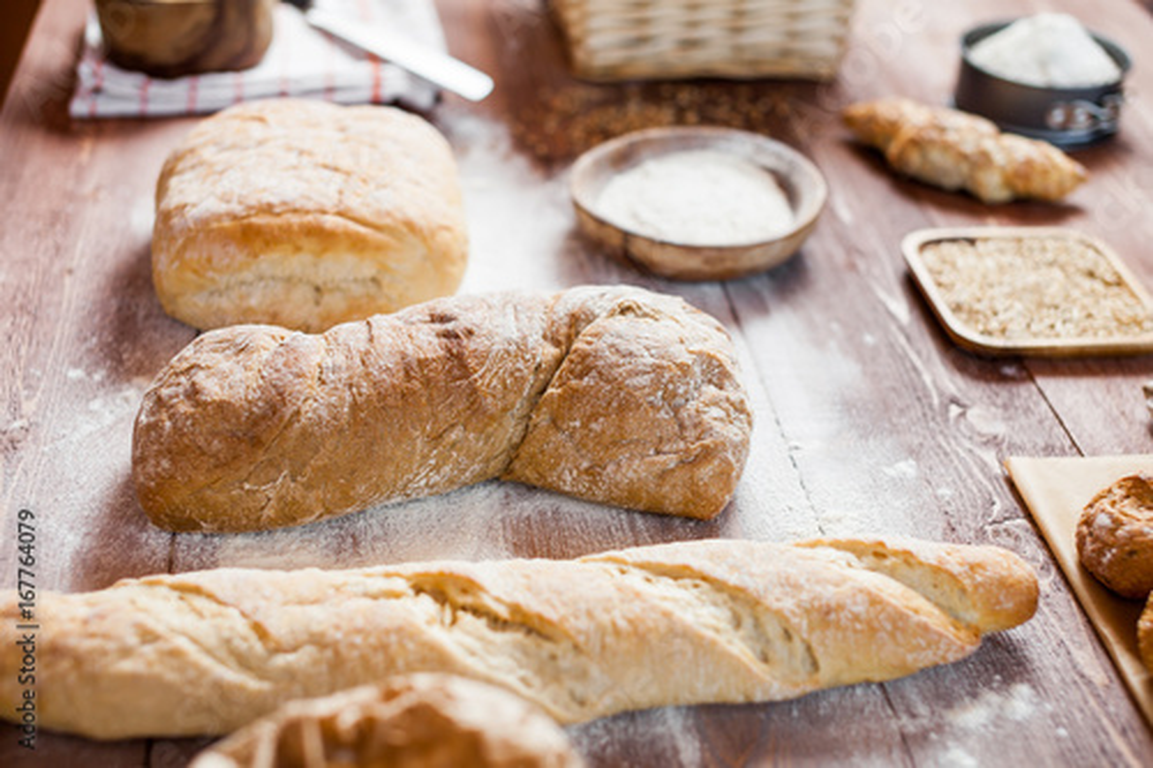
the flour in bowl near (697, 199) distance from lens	96.4 centimeters
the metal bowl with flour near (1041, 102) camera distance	105.0 centimeters
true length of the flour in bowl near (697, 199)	11.4 centimeters
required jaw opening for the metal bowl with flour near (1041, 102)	10.8 centimeters
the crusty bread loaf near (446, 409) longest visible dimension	29.3 centimeters
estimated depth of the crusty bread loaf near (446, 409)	78.0 centimeters
